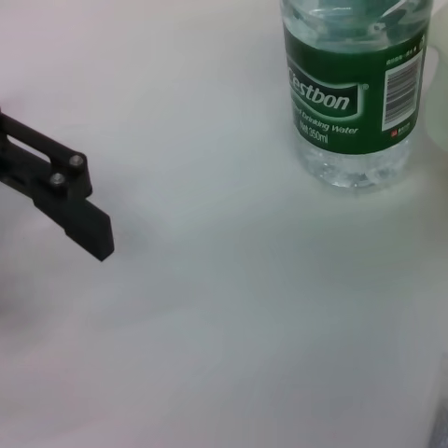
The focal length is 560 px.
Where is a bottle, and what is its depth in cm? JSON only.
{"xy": [356, 51], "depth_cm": 21.1}
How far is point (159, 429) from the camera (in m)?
0.21
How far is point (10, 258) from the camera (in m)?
0.27
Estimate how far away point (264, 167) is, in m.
0.29
